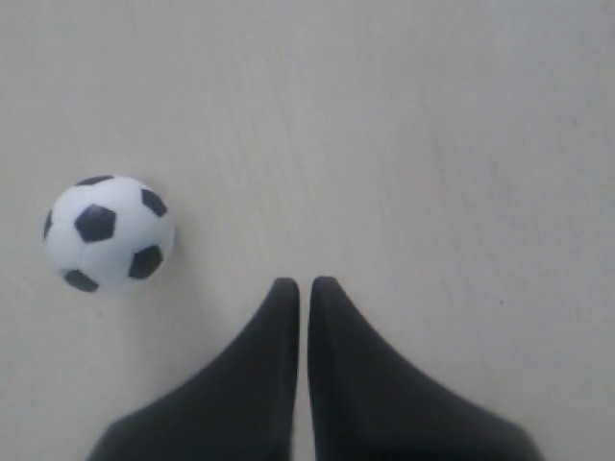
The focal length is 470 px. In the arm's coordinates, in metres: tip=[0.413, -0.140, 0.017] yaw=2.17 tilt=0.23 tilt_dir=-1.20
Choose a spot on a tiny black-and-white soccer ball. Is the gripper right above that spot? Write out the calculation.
Tiny black-and-white soccer ball: pixel (110, 228)
Spot straight below the gripper: (334, 277)
Offset right in the image ~ -0.056 m
Offset up in the image ~ 0.023 m
Image right, in the arm's axes = (cos(yaw), sin(yaw)) = (cos(2.17), sin(2.17)) = (-0.564, 0.826)
Image up, in the arm's axes = (-sin(yaw), cos(yaw)) = (-0.826, -0.564)
Move = offset right * image right + offset up * image up = -0.056 * (-0.564, 0.826) + 0.023 * (-0.826, -0.564) = (0.013, -0.059) m
Target = tip + move = (0.413, -0.140) + (0.013, -0.059) = (0.426, -0.199) m
Distance to move = sqrt(0.013**2 + (-0.059)**2) = 0.060 m
Lined up (within 0.02 m)? 0.060 >= 0.02, so no
